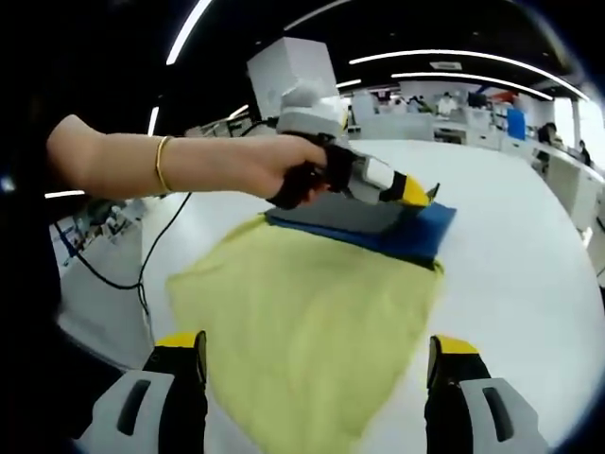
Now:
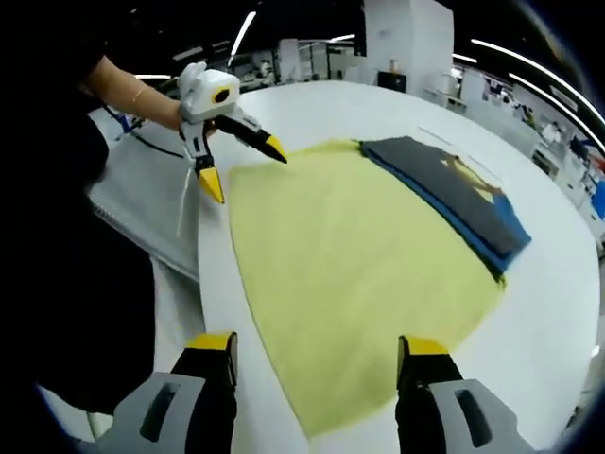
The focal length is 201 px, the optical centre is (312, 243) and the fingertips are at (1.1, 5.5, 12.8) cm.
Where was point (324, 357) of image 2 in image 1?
[287, 410]
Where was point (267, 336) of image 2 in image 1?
[232, 410]
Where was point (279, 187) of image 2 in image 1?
[208, 282]
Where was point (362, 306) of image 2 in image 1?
[304, 355]
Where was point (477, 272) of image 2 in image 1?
[407, 273]
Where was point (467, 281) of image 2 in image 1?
[399, 286]
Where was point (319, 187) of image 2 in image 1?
[241, 268]
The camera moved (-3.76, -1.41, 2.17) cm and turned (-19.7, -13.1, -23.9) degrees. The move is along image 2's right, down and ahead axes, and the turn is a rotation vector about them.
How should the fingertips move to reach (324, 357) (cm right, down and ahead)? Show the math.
Same point in image 1: (287, 410)
Lens distortion: too large to triangulate
Estimated depth ~ 12.8 cm
Right of the camera ~ 0.9 cm
Down from the camera ~ 8.2 cm
From the fingertips = (right, down, depth) - fingertips = (0.9, 8.2, 12.8) - (1.1, 5.5, 12.8) = (-0.2, 2.7, 0.0) cm
Between the fingers? no
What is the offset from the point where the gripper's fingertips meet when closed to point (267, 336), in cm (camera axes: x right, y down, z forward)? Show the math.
Same point in image 1: (232, 410)
Lens distortion: too large to triangulate
Estimated depth ~ 14.1 cm
Right of the camera ~ -3.5 cm
Down from the camera ~ 7.2 cm
From the fingertips = (right, down, depth) - fingertips = (-3.5, 7.2, 14.1) - (1.1, 5.5, 12.8) = (-4.6, 1.7, 1.3) cm
Between the fingers? maybe
